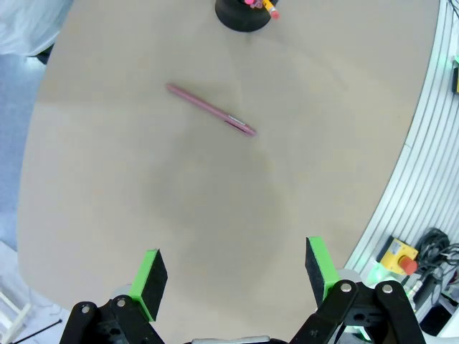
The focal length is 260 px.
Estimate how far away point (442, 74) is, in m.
0.47
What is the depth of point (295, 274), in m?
0.42
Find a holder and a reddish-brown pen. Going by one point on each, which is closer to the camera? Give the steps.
Holder: pixel (243, 13), depth ≈ 26.1 cm
Reddish-brown pen: pixel (211, 109), depth ≈ 35.0 cm
Depths: 26.1 < 35.0
Closer: holder
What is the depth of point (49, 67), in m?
0.32
